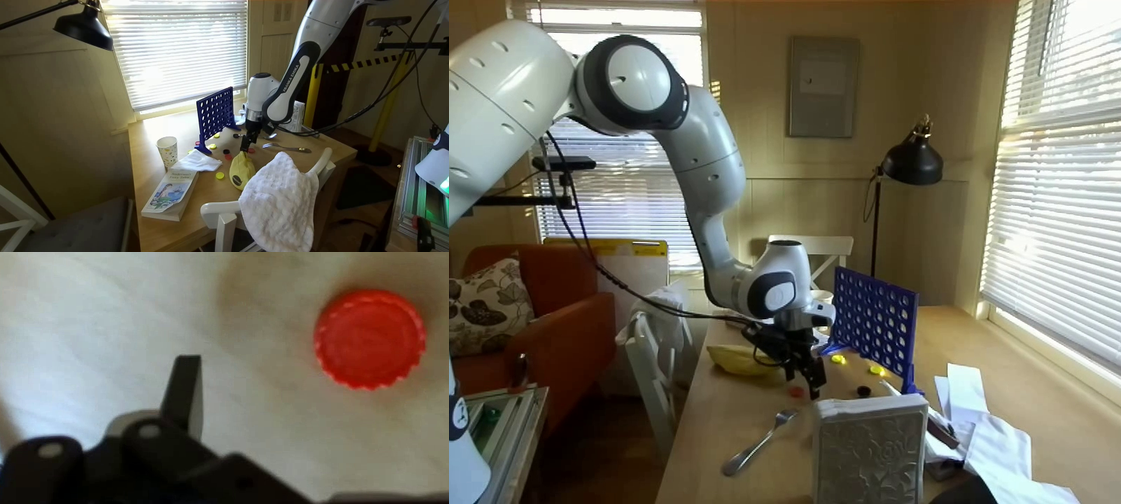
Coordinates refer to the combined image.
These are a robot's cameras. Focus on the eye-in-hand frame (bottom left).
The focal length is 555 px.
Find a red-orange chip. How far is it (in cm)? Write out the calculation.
Position in the image: (369, 339)
Endpoints: (313, 337), (425, 342)
Span in pixels = √((425 - 313)² + (342 - 337)²) = 112 px
Real span ≈ 3.3 cm
Distance = focal length · real span / span in pixels = 555 · 3.3 / 112 = 16.4 cm
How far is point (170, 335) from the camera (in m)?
0.168
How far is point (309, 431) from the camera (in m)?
0.180
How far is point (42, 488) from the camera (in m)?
0.097
